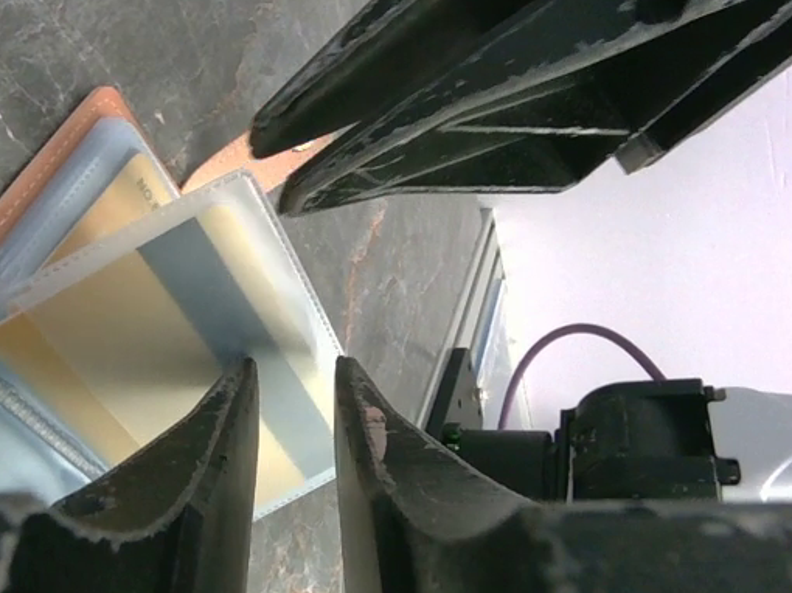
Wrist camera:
Input: Which way is the orange-yellow card at pixel (100, 350), left or right of the gripper jaws?
Output: left
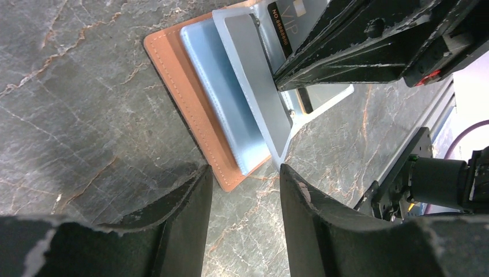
Input: Which way is the open card holder at pixel (193, 109), left or right of the gripper jaws?
Output: left
